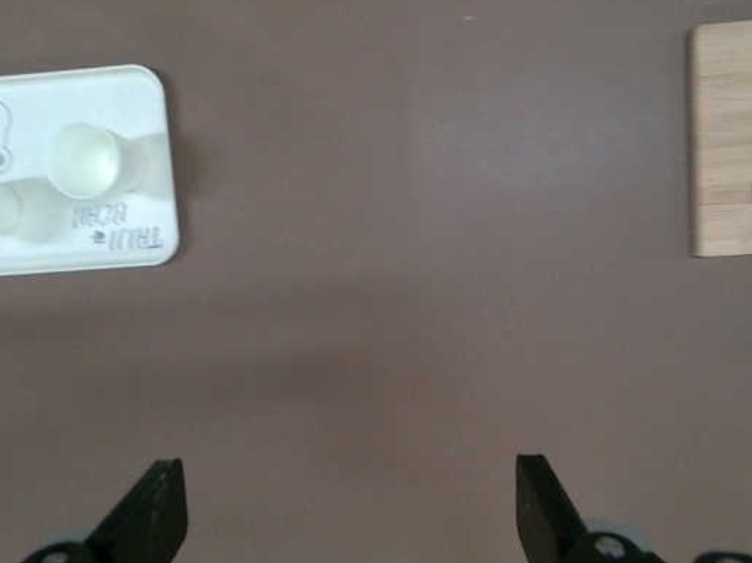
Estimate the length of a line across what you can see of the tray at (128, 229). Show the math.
Real span ≈ 22.3 cm
Edges: (37, 74), (51, 272)
Span in the image = √((51 − 37)² + (272 − 74)²) = 198 px
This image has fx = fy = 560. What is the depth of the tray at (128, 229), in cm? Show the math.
Distance from the camera = focal length × real span ÷ span in the image = 560 × 22.3 ÷ 198 = 63.1 cm
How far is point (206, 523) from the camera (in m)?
0.666
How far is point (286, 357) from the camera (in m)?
0.641
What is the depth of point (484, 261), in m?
0.617
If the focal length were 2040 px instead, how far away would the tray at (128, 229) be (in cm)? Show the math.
Distance from the camera = focal length × real span ÷ span in the image = 2040 × 22.3 ÷ 198 = 229.8 cm
